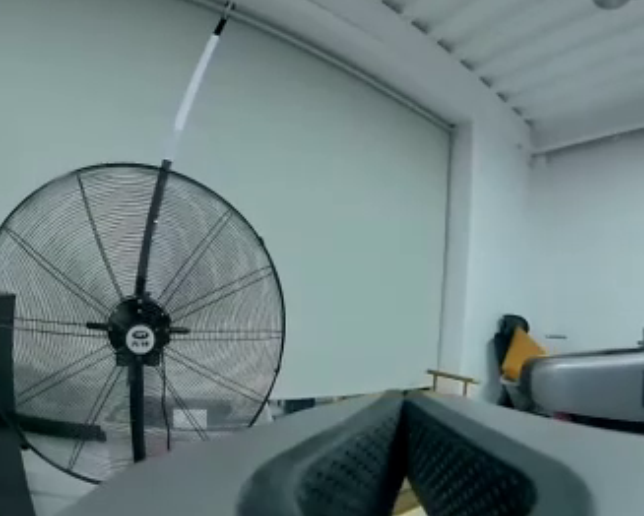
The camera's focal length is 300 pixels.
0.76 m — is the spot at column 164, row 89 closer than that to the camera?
no
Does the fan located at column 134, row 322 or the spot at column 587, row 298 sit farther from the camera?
The spot at column 587, row 298 is further away.
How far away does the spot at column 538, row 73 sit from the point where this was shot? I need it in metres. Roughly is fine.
It's 1.45 m away.
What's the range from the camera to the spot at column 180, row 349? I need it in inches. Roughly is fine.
The depth is 29 in.
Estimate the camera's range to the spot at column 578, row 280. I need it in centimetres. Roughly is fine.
It's roughly 166 cm from the lens.
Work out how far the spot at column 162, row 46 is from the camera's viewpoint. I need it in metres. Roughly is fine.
About 1.19 m.
